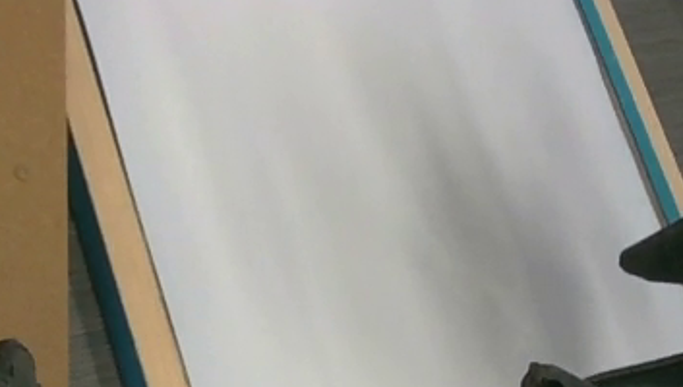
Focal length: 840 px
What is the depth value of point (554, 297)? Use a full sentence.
The camera sees point (554, 297) at a depth of 414 millimeters.

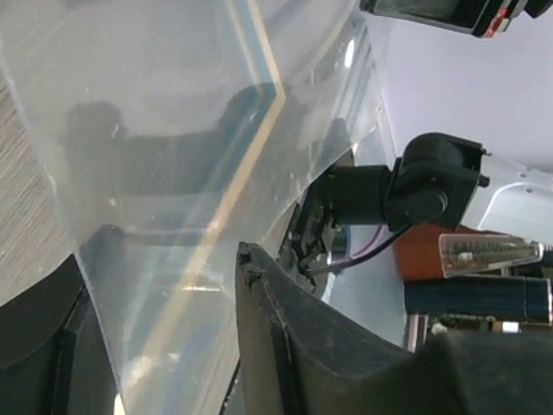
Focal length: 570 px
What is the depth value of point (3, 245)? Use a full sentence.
The camera sees point (3, 245) at a depth of 235 millimeters.

